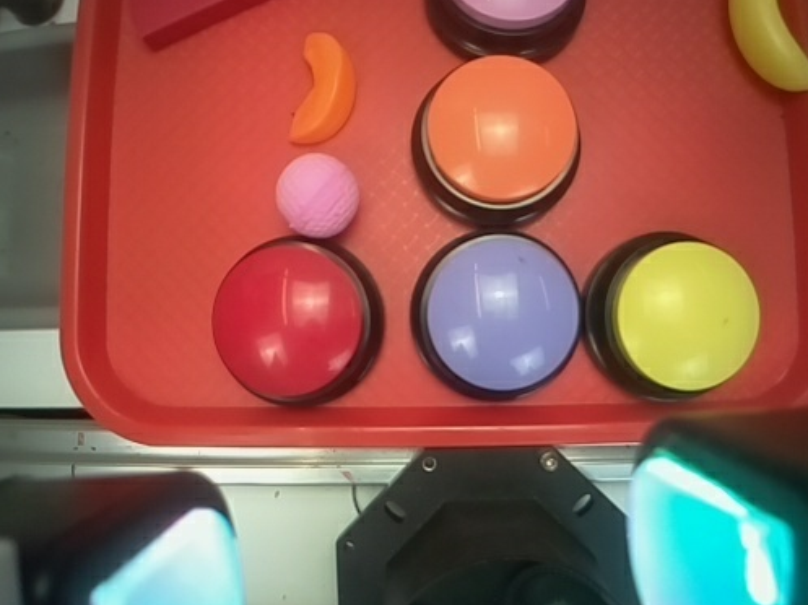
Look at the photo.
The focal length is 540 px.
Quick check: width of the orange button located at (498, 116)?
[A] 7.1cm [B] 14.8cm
[A]
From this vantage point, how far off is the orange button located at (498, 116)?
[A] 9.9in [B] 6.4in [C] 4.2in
[A]
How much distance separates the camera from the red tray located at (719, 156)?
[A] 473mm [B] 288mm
[B]
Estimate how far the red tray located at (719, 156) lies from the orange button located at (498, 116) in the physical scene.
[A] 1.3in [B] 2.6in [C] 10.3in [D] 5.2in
[D]
